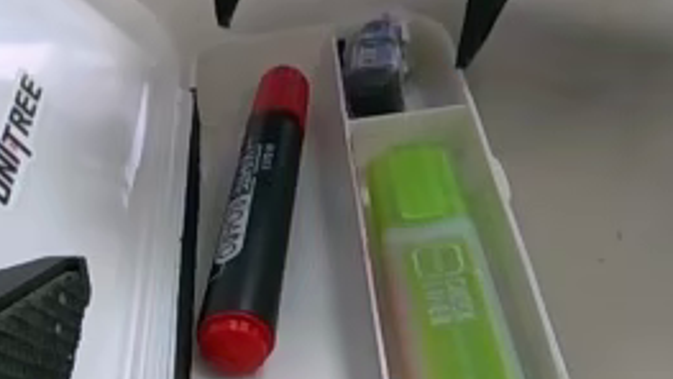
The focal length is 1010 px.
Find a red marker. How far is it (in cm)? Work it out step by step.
Pixel: (249, 259)
Endpoints: (225, 216), (290, 225)
Size in the image = √((290 - 225)² + (225 - 216)²) = 66 px
True size ≈ 1.7 cm
Distance from the camera = focal length × true size / size in the image = 1010 × 1.7 / 66 = 26.0 cm
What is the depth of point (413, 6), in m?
0.380
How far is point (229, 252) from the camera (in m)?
0.247
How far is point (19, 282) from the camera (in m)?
0.091
